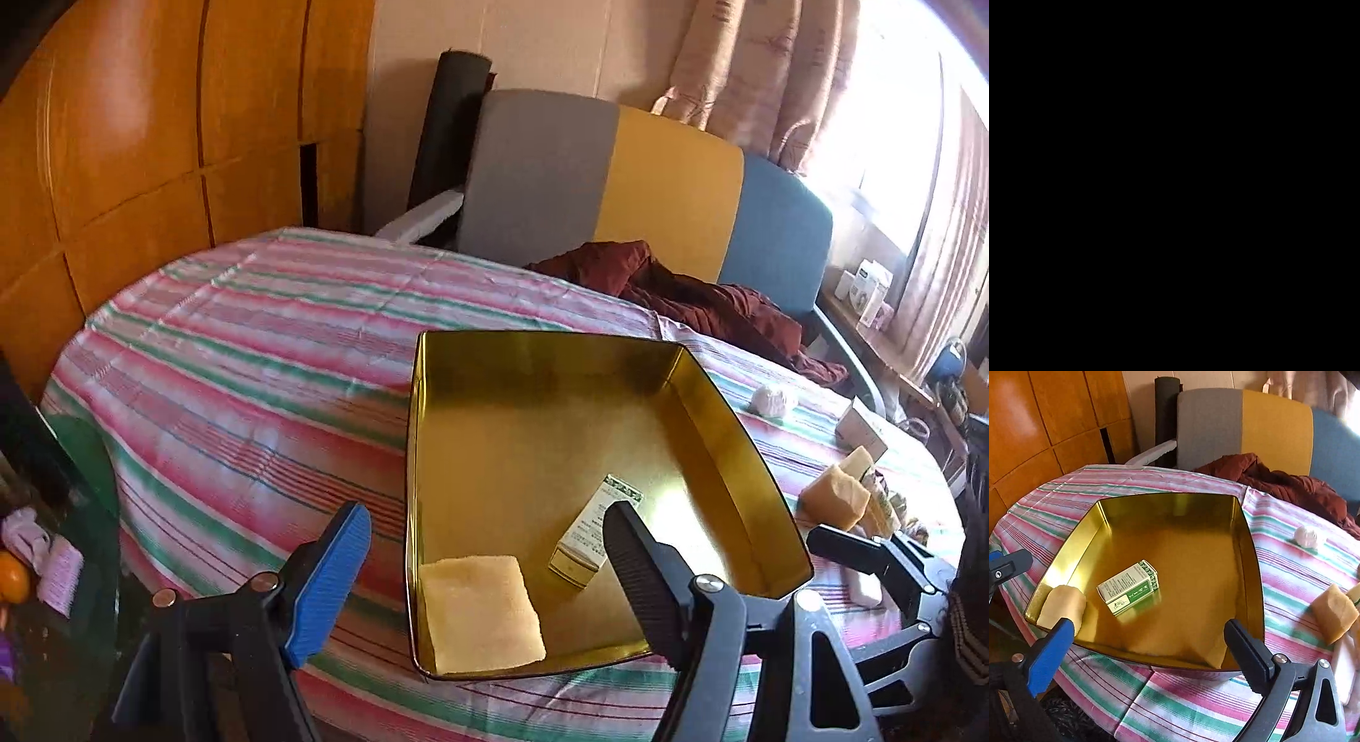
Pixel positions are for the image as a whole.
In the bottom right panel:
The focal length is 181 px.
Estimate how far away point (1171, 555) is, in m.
0.28
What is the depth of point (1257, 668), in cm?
6.3
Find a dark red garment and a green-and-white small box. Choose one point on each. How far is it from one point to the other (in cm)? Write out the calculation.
Dark red garment: at (1290, 484), depth ~ 38.0 cm
Green-and-white small box: at (1128, 591), depth ~ 21.0 cm
Gap across the image ~ 53.3 cm
Depth gap = 38.0 - 21.0 = 17.0 cm
Total distance = sqrt(gap across the image**2 + depth gap**2) = sqrt(53.3**2 + 17.0**2) = 55.9 cm
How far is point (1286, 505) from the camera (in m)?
0.33
